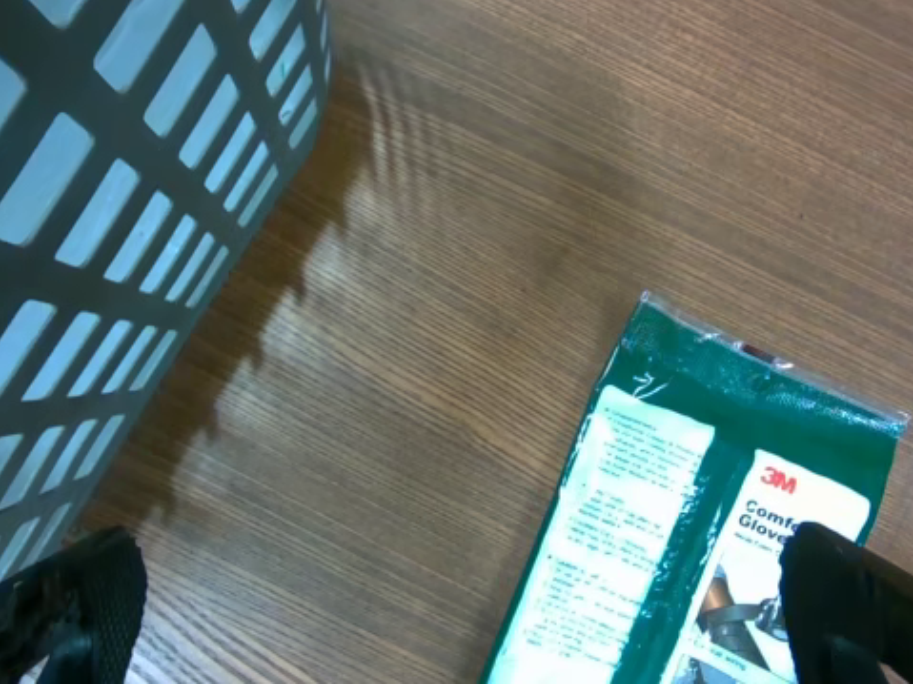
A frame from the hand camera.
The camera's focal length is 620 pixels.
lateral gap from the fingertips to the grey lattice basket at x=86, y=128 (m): 0.075 left
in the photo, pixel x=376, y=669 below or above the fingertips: below
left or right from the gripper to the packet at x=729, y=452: right
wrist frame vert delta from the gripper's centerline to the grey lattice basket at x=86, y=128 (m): 0.057 up
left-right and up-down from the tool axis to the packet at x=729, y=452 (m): 0.114 right, then 0.089 down
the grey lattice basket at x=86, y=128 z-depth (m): 0.122
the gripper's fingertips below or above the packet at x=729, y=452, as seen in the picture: below
